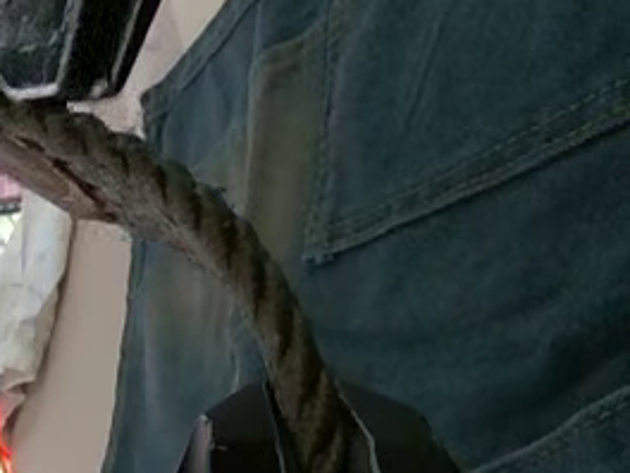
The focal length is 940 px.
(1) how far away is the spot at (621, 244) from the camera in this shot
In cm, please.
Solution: Estimated at 20.3 cm.
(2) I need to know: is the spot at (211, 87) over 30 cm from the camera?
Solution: Yes.
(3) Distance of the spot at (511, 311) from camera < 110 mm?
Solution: No.
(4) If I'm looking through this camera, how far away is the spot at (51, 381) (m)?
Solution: It's about 0.600 m away.
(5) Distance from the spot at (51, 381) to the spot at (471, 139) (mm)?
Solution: I'd say 415 mm.
